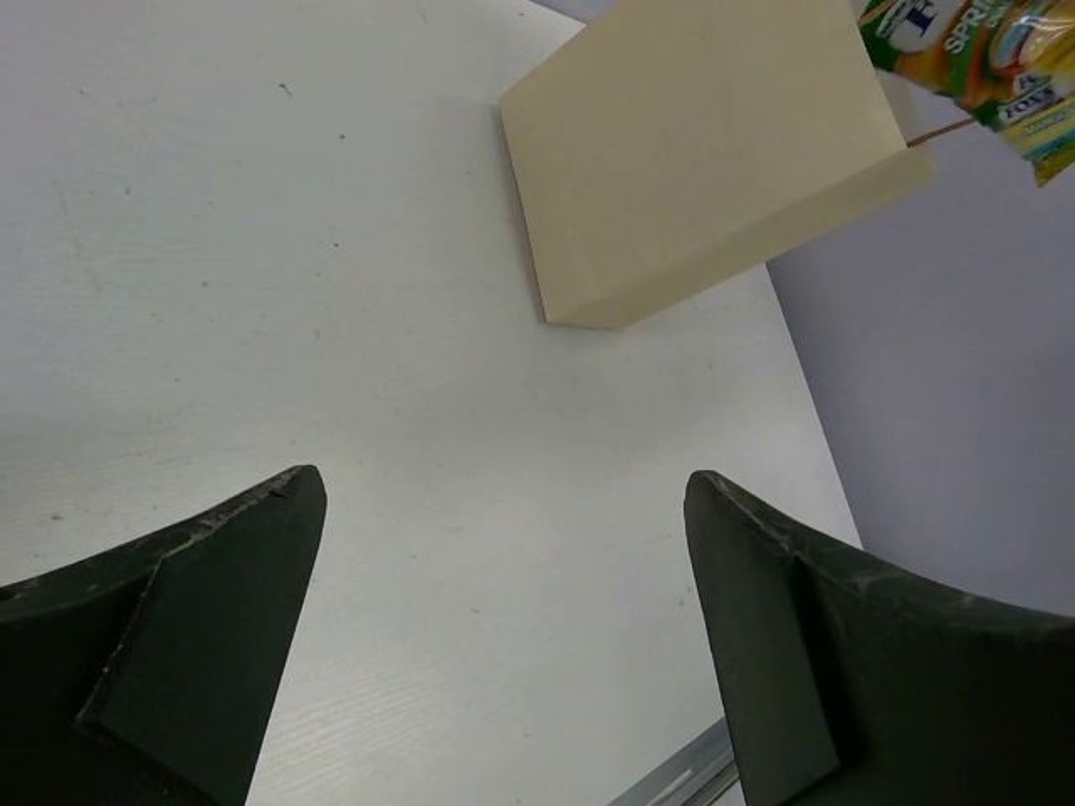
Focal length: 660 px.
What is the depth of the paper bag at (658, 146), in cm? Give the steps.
True size: about 25.9 cm
Endpoints: (524, 209), (864, 51)
Apparent size = sqrt((864 - 524)^2 + (209 - 51)^2) = 375 px
Distance from the camera = focal length * true size / apparent size = 660 * 25.9 / 375 = 45.6 cm
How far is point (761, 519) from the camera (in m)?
0.108
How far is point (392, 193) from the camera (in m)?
0.480
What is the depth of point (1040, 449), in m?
0.693
